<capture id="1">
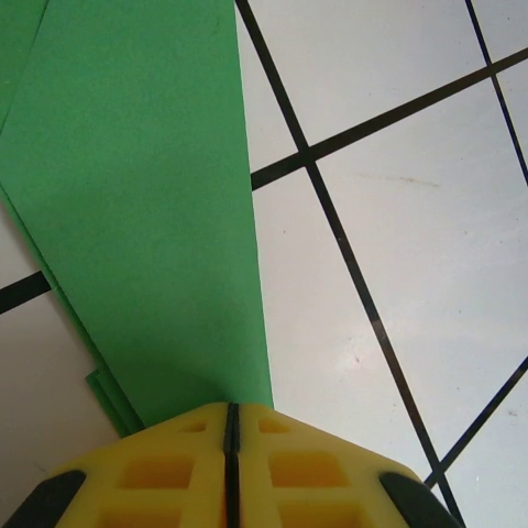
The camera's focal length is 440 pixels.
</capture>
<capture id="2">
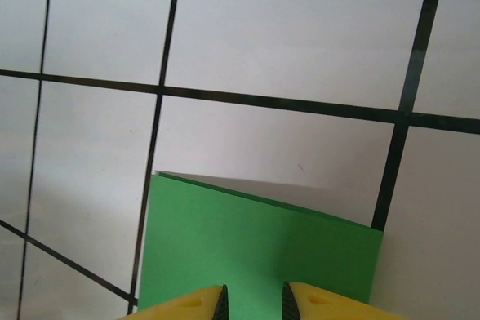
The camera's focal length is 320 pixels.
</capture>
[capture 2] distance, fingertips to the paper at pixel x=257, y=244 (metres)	0.026
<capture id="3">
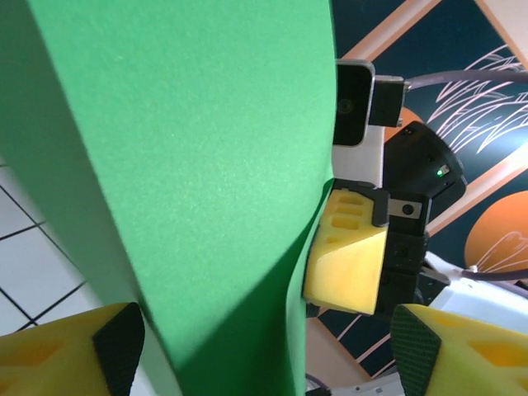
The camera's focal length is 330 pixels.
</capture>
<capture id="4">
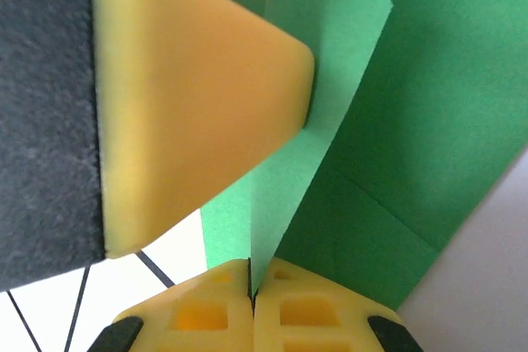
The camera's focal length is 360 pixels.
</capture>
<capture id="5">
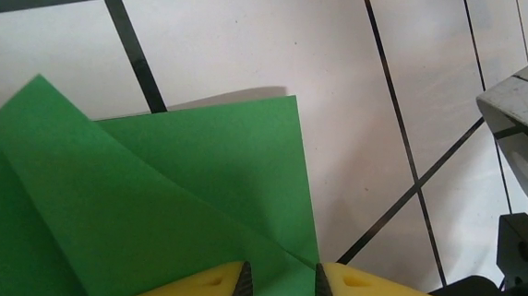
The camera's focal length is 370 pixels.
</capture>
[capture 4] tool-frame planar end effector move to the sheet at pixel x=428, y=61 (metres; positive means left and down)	(-0.037, -0.055)
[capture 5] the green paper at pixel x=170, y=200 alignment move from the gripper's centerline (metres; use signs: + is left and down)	(0.027, -0.022)
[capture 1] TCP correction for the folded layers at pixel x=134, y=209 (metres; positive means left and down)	(0.019, -0.044)
